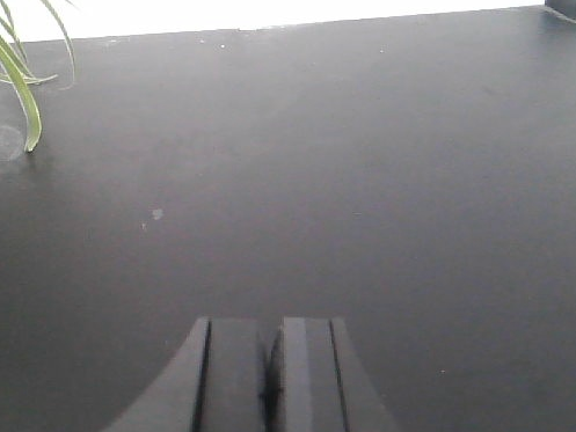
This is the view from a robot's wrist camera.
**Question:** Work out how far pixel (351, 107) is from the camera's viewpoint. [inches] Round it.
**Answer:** 22 in.

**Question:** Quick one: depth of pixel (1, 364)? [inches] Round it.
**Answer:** 12 in.

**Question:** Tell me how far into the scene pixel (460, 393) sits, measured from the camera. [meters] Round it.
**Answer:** 0.27 m.

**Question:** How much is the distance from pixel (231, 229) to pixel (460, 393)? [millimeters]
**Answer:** 189 mm.

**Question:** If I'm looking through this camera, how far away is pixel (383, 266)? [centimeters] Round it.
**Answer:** 35 cm.

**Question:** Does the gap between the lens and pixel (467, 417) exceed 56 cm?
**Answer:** No.

